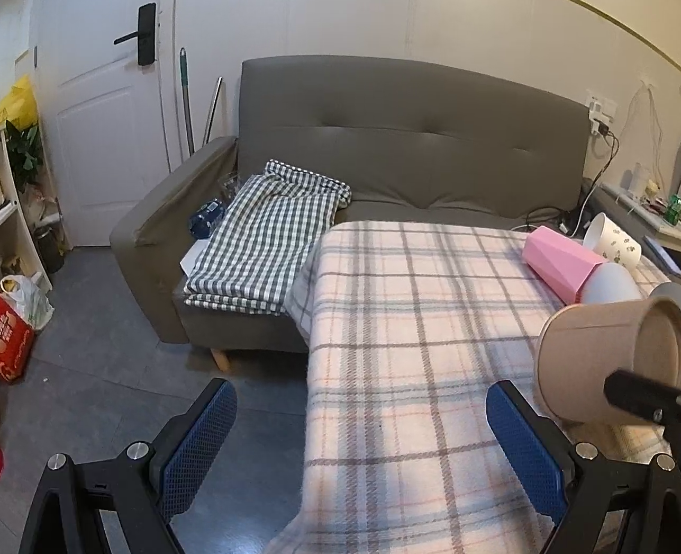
Operator: Less than 8.5 centimeters from the camera: is that where the brown cup located at <600, 359> is?
Robot: No
Operator: Is the surface at <163, 101> farther from the camera than the surface at <100, 356>, or is it the other way around?
Robot: The surface at <163, 101>, it's more distant.
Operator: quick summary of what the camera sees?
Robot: A gripper is over a table with a plaid cover and several cups at the right, with a grey sofa and a white door behind.
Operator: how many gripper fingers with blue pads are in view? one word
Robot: Two
Operator: Could you tell me how far apart the grey sofa located at <415, 142> and the brown cup located at <600, 359> really are? Roughly is fine.
Robot: About 88 centimeters apart.
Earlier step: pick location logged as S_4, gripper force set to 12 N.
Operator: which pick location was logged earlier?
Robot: Location S_4
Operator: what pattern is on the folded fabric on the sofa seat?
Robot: It has a dark and white check pattern.
Operator: What's the range from the camera to the surface at <489, 206>? Roughly is fine.
Robot: 95 centimeters, roughly.
